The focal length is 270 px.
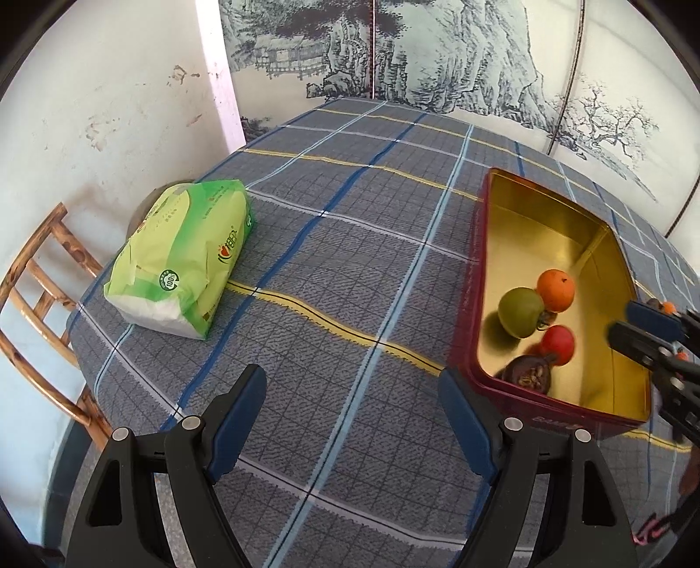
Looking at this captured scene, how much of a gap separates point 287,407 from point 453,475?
0.110 metres

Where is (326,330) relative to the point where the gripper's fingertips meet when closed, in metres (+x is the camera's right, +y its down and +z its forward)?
(-0.017, -0.011, 0.053)

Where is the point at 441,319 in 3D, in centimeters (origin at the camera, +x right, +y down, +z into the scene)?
(6.7, 1.8, 18.9)

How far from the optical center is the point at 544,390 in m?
0.134

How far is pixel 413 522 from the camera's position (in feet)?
0.361

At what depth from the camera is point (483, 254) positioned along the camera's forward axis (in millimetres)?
161

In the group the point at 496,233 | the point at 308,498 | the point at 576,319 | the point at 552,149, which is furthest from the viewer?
the point at 552,149

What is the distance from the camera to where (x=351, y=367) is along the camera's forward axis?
6.64 inches

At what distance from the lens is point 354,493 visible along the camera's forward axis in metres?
0.123

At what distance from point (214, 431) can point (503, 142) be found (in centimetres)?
59.8

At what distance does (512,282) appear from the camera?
20.8cm

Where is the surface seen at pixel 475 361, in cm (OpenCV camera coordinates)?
(6.2, 3.3, 12.1)

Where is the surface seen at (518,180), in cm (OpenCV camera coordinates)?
(18.2, -12.6, 23.2)

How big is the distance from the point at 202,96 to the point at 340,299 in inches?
37.45

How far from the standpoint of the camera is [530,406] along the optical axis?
0.376 feet

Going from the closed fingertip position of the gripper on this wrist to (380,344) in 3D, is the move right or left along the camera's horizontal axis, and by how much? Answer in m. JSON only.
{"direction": "right", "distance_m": 0.020}

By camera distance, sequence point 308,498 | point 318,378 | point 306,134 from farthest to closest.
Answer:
point 306,134 → point 318,378 → point 308,498

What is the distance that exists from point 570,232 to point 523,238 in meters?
0.084

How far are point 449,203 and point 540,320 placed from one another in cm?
16.8

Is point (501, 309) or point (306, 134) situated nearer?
point (501, 309)

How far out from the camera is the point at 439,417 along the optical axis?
14.8cm

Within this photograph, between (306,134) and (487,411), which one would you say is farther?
(306,134)

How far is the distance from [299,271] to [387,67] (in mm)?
634

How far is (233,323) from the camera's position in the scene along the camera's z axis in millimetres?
184

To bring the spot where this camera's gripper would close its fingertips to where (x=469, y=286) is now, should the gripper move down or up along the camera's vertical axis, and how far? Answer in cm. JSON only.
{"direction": "up", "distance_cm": 4.1}

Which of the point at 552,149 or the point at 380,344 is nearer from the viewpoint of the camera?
the point at 380,344

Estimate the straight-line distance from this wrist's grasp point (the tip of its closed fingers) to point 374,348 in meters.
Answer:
0.048
